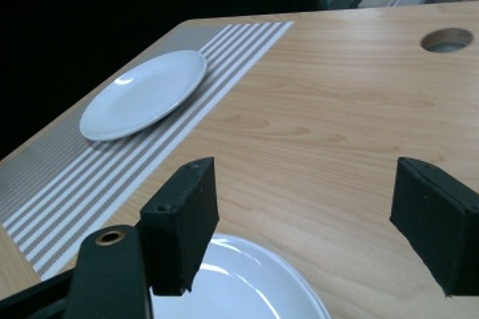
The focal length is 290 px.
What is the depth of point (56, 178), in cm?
37.1
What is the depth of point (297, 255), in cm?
20.0
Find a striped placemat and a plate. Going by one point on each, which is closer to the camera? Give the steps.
Striped placemat: pixel (73, 176), depth ~ 36.1 cm
Plate: pixel (149, 89), depth ~ 45.1 cm
Comparison: 36.1 < 45.1
Closer to the camera: striped placemat
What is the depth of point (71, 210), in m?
0.315
